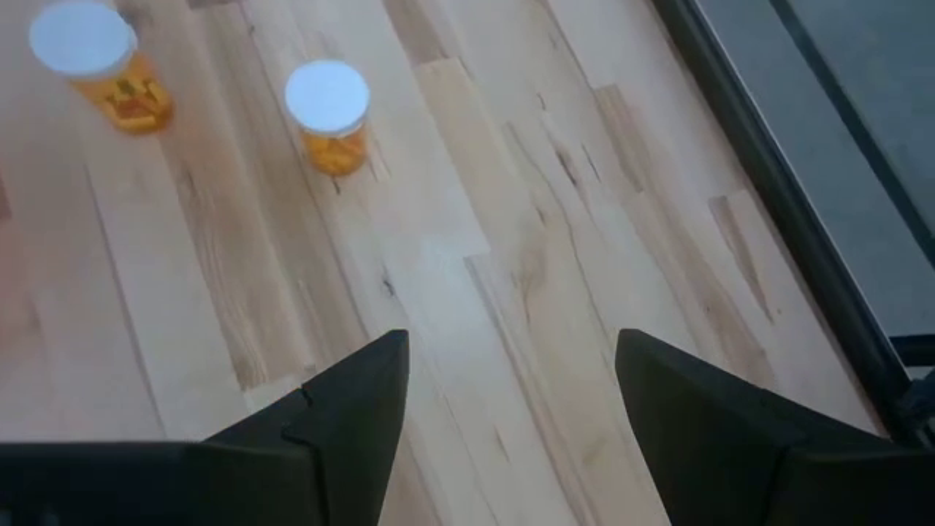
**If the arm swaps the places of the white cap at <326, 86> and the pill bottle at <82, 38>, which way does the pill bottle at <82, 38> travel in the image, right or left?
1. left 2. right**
2.

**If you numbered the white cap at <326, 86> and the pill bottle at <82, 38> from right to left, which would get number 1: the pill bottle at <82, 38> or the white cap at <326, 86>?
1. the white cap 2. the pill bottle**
1.

